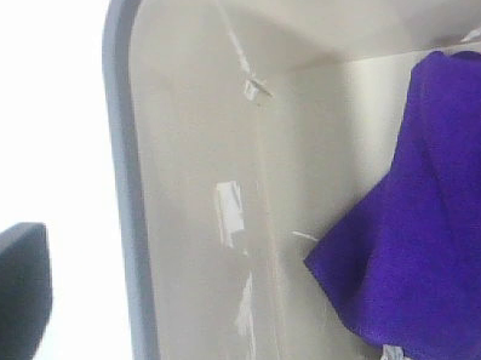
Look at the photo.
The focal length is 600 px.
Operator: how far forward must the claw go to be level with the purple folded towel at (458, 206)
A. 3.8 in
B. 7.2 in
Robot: B. 7.2 in
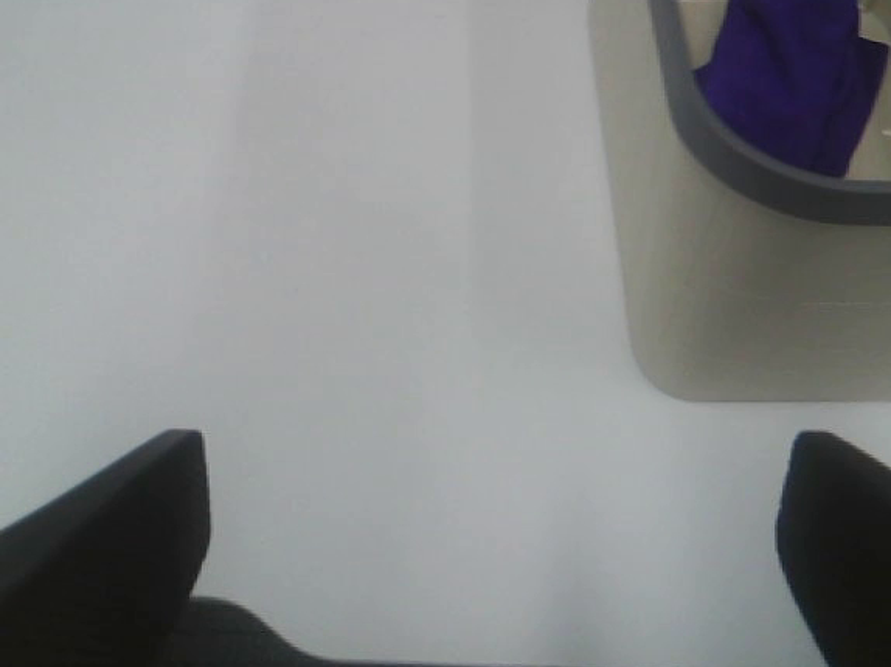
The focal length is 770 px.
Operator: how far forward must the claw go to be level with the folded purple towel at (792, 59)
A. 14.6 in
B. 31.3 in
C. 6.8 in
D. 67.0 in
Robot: A. 14.6 in
